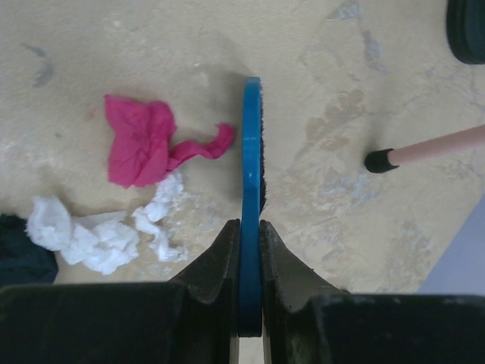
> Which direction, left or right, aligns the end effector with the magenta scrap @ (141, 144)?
The answer is left.
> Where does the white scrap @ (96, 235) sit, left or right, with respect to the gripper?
Left for the white scrap @ (96, 235).
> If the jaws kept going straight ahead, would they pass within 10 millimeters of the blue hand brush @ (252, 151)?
no
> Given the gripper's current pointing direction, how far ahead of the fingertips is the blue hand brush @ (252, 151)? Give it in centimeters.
Close to 3.0 centimeters.
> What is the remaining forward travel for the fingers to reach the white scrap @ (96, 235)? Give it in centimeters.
Approximately 3.4 centimeters.
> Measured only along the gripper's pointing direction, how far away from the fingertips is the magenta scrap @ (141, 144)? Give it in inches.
I'd say 2.4 inches.
